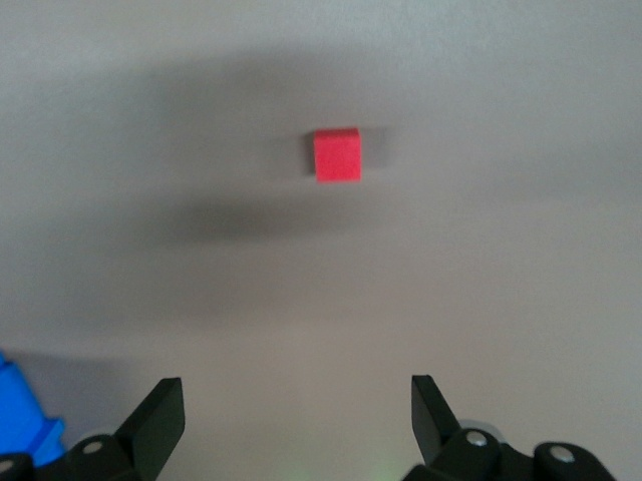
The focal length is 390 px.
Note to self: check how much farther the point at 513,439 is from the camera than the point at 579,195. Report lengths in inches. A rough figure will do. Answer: approximately 6 inches
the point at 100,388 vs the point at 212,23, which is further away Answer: the point at 100,388
